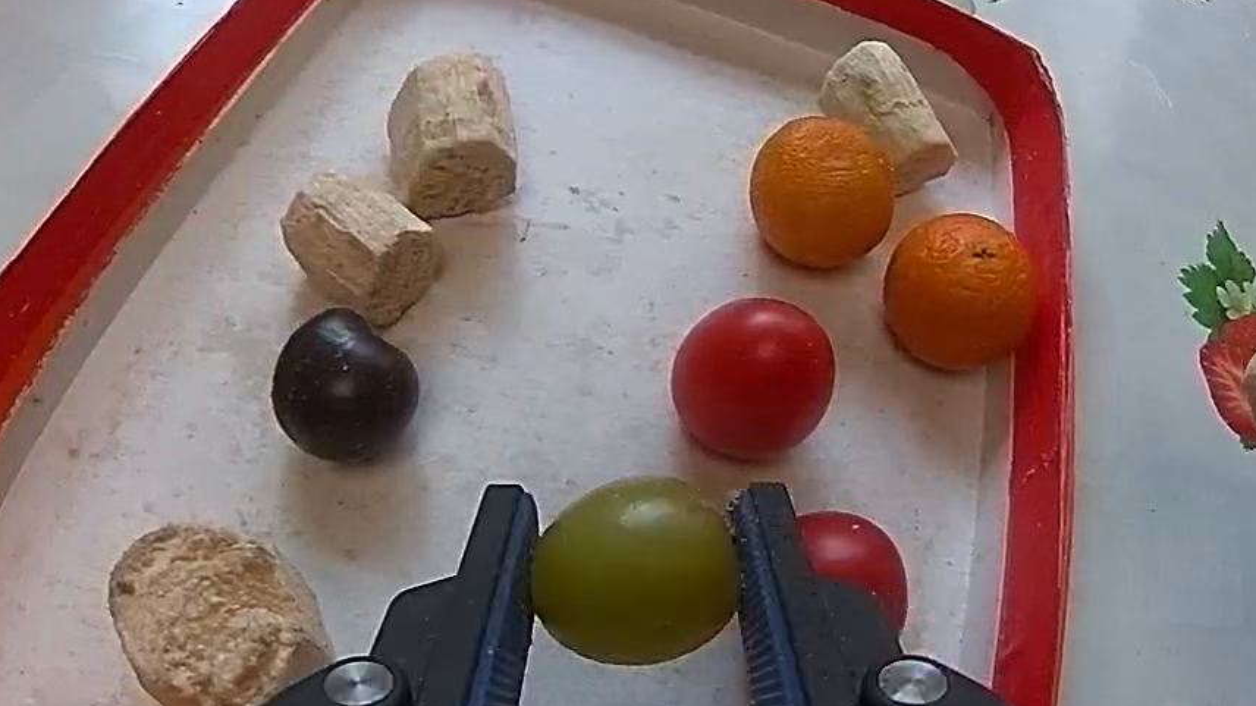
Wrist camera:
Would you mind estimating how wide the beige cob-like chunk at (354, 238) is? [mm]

~22 mm.

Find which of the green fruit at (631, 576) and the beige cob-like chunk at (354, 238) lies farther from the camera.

The beige cob-like chunk.

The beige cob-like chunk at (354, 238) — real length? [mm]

~34 mm.

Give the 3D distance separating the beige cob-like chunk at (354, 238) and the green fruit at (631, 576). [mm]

~94 mm.

